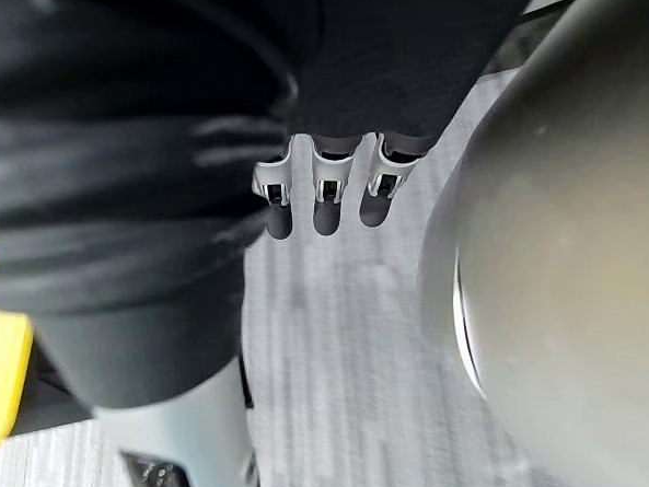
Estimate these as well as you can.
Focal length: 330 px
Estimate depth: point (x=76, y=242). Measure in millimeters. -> approximately 44 millimeters
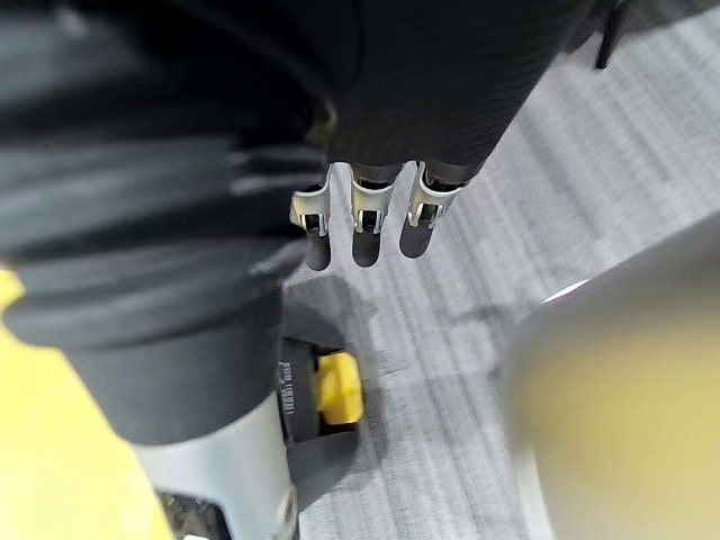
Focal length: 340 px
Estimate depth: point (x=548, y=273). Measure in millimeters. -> approximately 556 millimeters
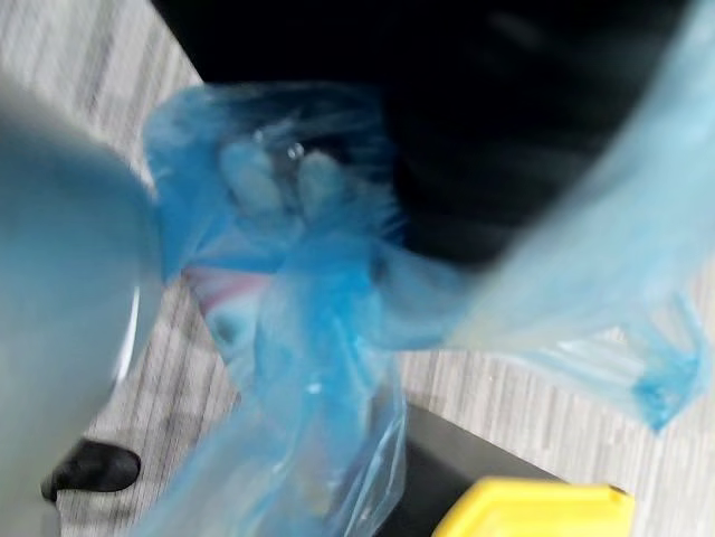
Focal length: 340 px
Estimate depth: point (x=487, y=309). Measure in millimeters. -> approximately 88 millimeters
